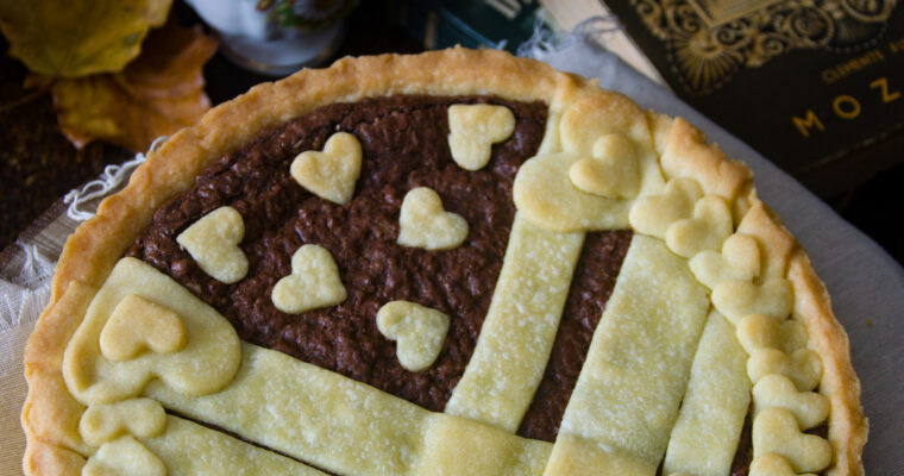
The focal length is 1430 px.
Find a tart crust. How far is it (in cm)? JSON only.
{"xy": [374, 83], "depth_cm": 47.7}
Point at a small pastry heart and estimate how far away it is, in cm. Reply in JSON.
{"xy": [121, 420], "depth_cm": 41.7}
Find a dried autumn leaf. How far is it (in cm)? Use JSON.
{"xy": [139, 93], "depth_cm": 56.8}
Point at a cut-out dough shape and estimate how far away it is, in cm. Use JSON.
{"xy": [170, 369], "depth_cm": 42.3}
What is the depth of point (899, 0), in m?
0.579
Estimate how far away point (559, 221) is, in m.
0.456
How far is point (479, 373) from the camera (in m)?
0.436
